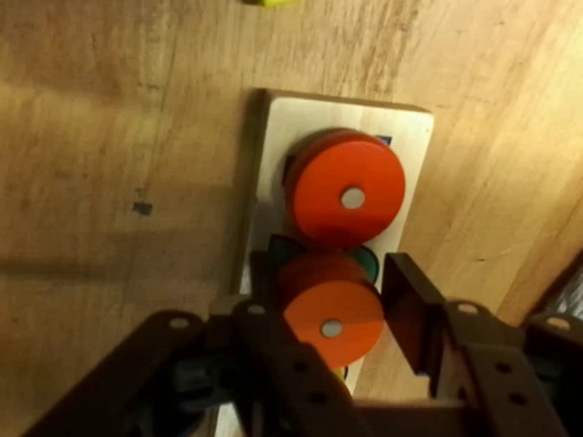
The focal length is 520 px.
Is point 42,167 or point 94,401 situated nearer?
point 94,401

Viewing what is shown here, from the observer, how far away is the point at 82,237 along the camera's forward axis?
168 mm

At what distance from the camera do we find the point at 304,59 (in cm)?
16.0

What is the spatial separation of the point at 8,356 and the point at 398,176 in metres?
0.15

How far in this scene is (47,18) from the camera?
13.9cm

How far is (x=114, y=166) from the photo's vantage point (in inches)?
6.32

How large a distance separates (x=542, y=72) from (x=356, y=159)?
7.7cm

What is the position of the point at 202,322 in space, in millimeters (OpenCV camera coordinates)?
(-21, 24, 120)

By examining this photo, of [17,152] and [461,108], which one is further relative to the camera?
[461,108]

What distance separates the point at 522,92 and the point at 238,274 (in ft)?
0.37

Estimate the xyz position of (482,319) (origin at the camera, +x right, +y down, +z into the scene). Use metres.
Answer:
(0.045, 0.024, 0.129)

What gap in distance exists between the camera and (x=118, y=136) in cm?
15.7

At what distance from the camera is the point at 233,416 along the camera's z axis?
19.5cm

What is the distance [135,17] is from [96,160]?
0.04 metres

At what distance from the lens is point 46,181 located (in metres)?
0.16

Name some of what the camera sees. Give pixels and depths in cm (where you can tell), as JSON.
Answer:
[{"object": "wooden board", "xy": [408, 126], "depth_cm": 16.4}, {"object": "orange ring", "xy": [331, 306]}, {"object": "red ring", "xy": [347, 188]}]

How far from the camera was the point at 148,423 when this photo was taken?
9.7 centimetres

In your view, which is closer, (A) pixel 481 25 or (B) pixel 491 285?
(A) pixel 481 25
